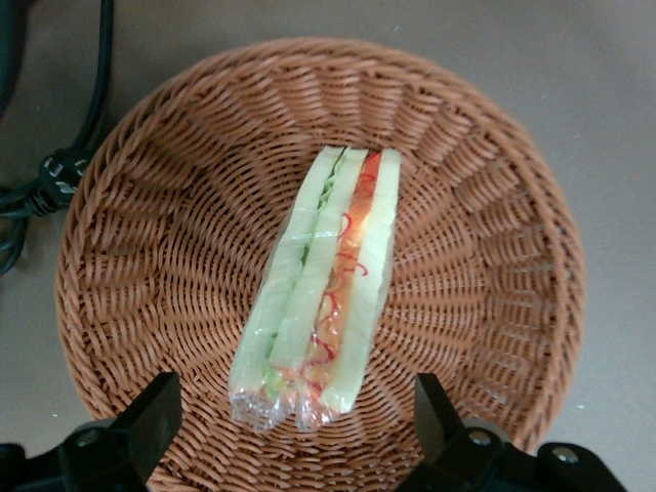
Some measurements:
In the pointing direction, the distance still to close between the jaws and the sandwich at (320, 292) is 0.8 cm.
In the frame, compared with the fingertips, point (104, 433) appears lower.
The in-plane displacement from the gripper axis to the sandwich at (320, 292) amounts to 0.8 cm right and 3.4 cm up.
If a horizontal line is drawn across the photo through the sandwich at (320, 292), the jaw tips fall below it.
